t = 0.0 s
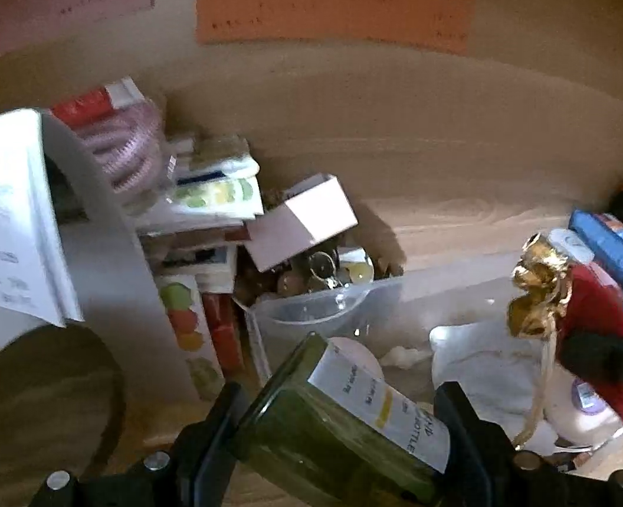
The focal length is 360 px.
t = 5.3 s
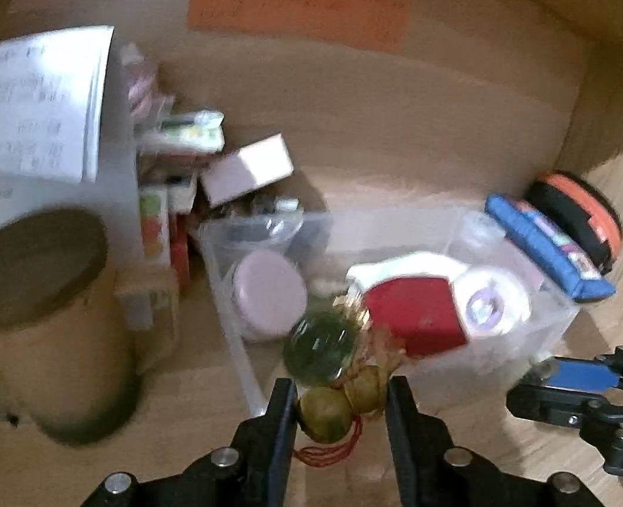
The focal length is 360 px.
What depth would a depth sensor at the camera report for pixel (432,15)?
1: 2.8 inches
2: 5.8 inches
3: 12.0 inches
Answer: 3
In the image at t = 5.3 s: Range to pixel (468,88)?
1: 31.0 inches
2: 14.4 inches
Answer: 2
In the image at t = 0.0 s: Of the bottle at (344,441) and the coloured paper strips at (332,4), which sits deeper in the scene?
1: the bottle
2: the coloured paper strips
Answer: 2
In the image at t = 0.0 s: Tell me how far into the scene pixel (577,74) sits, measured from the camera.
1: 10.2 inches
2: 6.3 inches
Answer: 1
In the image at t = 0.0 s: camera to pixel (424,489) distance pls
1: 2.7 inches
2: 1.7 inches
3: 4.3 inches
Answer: 1
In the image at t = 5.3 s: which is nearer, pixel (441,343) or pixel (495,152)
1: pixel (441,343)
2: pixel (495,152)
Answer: 1
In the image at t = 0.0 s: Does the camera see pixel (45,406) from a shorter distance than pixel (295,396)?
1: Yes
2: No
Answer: 2
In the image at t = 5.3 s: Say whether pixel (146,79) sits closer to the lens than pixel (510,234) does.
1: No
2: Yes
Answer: 2
